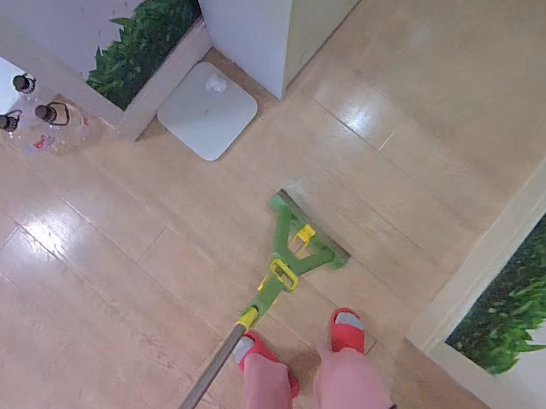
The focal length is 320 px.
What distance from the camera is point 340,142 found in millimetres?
1126

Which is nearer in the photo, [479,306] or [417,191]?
[479,306]

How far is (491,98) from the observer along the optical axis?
1115mm

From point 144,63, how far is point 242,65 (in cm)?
31.7

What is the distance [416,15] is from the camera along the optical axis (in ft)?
3.697

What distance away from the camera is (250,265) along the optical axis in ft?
3.510

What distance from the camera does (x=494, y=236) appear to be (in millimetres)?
1041

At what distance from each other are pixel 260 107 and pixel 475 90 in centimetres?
73.2

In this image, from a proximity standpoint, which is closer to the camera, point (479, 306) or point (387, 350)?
point (479, 306)

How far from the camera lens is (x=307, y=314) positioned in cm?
107.7

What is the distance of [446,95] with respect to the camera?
3.618 feet

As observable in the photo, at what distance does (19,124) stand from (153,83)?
41.2 cm

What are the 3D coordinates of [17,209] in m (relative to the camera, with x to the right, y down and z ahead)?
(-0.880, 0.016, 1.053)

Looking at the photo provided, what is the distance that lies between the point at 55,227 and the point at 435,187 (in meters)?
1.315

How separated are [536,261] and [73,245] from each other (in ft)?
4.581

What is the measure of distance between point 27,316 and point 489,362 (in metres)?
1.392

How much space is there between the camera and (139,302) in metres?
1.073

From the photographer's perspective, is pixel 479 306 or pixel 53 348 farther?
pixel 53 348

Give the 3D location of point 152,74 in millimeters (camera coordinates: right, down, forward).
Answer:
(-371, -398, 959)

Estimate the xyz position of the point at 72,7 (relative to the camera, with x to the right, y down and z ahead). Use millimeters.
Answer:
(-389, -381, 597)

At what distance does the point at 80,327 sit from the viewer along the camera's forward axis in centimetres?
106.2
